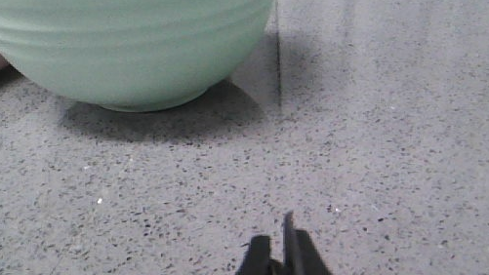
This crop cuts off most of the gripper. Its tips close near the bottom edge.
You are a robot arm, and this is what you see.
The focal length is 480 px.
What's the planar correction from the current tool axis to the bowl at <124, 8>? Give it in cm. Left: 7.4 centimeters, up: 4.9 centimeters
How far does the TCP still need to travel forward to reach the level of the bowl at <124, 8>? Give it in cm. Approx. 13.6 centimeters
